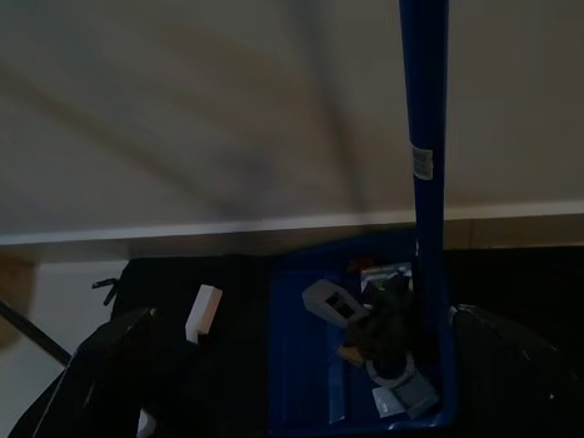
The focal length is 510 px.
Input: depth from camera for the blue handle located at (422, 127)
Tell me briefly.
Output: The blue handle located at (422, 127) sits about 28.8 centimeters away.
Input: Quick check: how far is point (315, 172) from the blue handle located at (422, 127)? Tell me briefly.
Output: It's about 31.5 centimeters.
Input: Does point (120, 49) appear closer to the camera than point (375, 257) in this picture? Answer yes or no.
Output: Yes.
Input: Find the distance between point (377, 412) and the camera. Tell me briefly.
Output: I'd say 66.4 centimeters.
